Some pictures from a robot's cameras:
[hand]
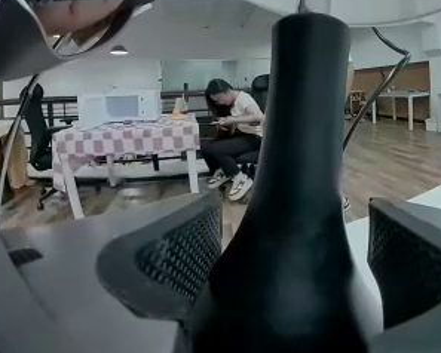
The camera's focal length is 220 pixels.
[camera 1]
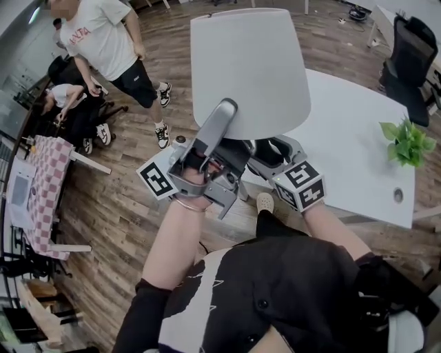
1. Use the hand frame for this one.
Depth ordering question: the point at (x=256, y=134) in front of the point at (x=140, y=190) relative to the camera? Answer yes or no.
yes
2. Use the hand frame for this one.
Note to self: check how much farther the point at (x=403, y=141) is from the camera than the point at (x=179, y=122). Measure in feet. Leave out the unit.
3.5
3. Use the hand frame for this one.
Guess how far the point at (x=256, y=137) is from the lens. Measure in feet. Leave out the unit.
6.6
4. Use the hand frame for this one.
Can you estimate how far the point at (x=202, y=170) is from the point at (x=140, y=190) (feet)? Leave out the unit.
2.3
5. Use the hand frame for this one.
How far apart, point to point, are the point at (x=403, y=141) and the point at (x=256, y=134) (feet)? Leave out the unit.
8.7
